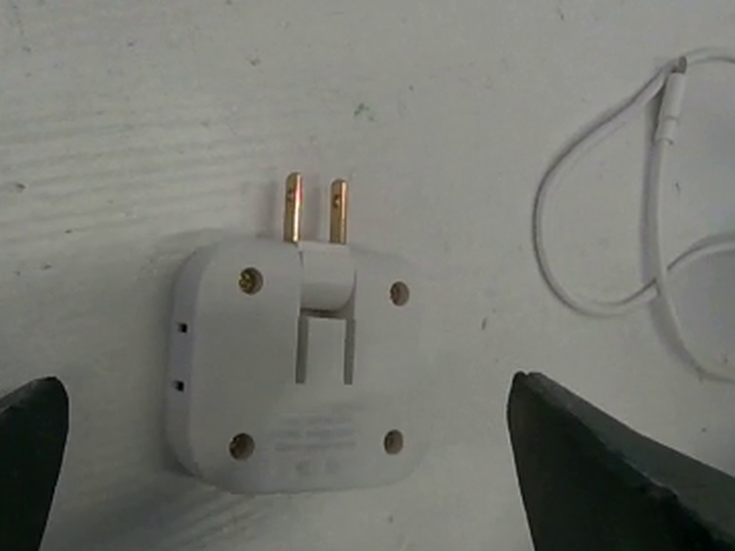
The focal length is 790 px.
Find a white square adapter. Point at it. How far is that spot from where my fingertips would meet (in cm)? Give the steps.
Where the fingertips would meet: pixel (288, 388), depth ≈ 14.8 cm
White square adapter: pixel (294, 333), depth ≈ 17.8 cm
Forward = object depth - fingertip depth = 17.8 - 14.8 = 3.0 cm
Right of the fingertips ≈ 0.0 cm
Down from the fingertips ≈ -0.7 cm
Straight-line distance = sqrt(forward^2 + right^2 + down^2) = sqrt(3.0^2 + 0.0^2 + (-0.7)^2) = 3.1 cm
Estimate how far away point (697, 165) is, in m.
0.28
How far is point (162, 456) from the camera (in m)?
0.18
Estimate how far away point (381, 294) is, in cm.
19.1
